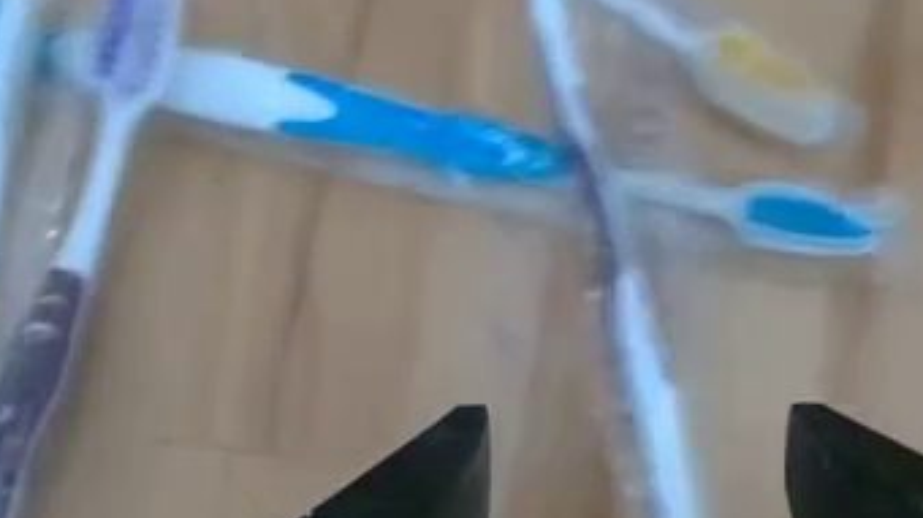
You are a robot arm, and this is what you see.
Operator: What lateral and vertical jog brings the TCP onto the line toward the toothbrush at pixel (139, 36)? Use centimeters. Count right and up as positive.
Robot: [-9.2, 4.2]
Operator: Tell me whether the jaws would still fall short of the toothbrush at pixel (139, 36) once pushed 5.3 cm along their axis.
Robot: yes
